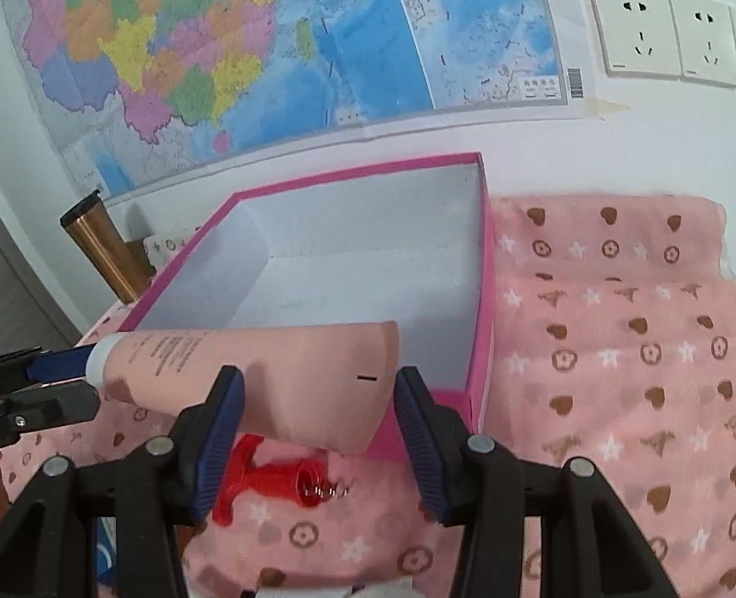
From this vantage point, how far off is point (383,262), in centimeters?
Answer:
~39.7 cm.
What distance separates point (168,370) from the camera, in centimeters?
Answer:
~14.0 cm.
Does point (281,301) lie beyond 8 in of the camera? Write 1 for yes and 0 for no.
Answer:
1
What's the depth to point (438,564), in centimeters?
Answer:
~17.3 cm.
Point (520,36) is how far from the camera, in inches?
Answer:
~9.2 in.
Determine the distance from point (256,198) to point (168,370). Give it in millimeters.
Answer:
~308 mm.
